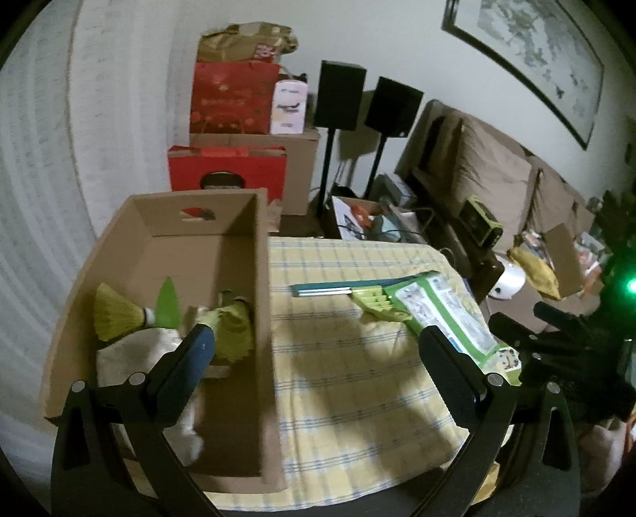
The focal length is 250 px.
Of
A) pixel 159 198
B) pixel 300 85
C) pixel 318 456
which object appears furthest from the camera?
pixel 300 85

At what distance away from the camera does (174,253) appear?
1.134ft

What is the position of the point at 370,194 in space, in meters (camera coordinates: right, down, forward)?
(0.264, -0.326, 1.131)

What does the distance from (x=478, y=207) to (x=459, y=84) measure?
0.642m

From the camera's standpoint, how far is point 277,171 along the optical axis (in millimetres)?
574

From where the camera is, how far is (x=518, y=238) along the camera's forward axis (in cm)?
90.1

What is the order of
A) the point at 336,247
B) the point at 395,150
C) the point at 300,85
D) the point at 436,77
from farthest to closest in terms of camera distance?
the point at 395,150 → the point at 436,77 → the point at 300,85 → the point at 336,247

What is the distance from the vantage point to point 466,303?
13.58 inches

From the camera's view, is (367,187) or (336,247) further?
(367,187)

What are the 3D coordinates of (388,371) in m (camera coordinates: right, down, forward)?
(0.084, 0.128, 0.257)

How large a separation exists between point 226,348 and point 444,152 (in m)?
1.151

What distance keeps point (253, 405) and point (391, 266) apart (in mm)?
292

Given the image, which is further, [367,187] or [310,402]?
[367,187]

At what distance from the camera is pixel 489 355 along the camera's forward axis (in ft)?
0.885

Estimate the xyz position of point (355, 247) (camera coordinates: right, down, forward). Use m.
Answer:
(0.067, -0.025, 0.411)

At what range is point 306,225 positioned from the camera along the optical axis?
761 mm

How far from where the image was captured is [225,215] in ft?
1.224

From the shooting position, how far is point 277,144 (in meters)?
0.607

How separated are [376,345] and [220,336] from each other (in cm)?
18.3

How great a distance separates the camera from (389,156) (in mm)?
1032

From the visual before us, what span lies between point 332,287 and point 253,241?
0.503ft

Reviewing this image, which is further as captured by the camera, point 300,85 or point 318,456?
point 300,85

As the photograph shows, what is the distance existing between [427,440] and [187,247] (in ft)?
1.417
